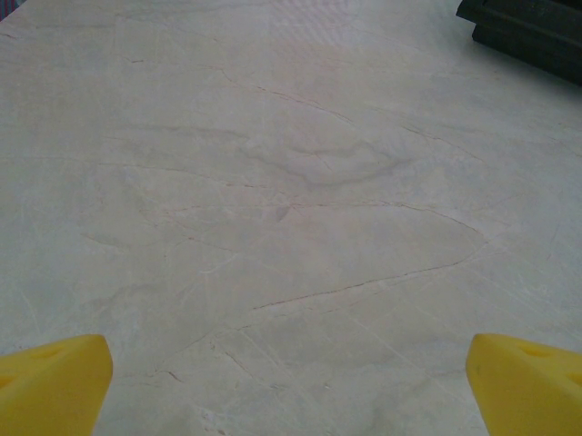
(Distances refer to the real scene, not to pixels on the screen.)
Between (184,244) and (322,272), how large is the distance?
0.220 ft

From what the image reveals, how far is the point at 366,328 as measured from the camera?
0.487ft

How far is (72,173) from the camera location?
0.197 m

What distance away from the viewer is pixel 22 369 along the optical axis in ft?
0.233

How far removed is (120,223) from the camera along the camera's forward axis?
0.177m

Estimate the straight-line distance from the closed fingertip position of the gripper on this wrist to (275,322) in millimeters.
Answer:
57

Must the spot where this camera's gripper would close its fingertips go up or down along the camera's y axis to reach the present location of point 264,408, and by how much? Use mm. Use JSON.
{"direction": "down", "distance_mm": 34}

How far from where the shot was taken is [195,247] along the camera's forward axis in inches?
6.70

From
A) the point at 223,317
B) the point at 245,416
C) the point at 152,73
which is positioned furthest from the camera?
the point at 152,73

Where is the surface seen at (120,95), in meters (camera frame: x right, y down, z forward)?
(-0.112, -0.083, 0.239)

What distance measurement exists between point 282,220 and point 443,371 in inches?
3.80

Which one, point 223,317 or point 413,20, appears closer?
point 223,317

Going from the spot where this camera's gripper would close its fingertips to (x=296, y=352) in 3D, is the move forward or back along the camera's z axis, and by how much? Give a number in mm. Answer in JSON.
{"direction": "forward", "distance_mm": 49}

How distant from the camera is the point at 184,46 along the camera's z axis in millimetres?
277

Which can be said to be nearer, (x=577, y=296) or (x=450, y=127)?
(x=577, y=296)

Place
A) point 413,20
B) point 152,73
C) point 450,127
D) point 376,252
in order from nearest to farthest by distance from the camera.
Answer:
point 376,252 → point 450,127 → point 152,73 → point 413,20

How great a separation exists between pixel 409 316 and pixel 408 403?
1.36 inches

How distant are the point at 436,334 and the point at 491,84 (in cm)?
20.2

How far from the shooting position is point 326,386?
0.135m

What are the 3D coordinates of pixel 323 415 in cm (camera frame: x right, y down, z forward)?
(1.4, 7.1, 12.9)

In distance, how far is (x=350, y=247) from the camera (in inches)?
6.76

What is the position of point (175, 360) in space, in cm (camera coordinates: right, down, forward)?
(-4.3, 5.5, 13.9)

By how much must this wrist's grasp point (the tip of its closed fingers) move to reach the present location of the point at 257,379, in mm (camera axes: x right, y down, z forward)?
(-11, 26, 43)

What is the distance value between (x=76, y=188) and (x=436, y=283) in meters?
0.189

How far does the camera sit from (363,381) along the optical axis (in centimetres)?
13.6

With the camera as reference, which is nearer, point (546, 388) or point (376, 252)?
point (546, 388)

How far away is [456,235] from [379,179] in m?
0.049
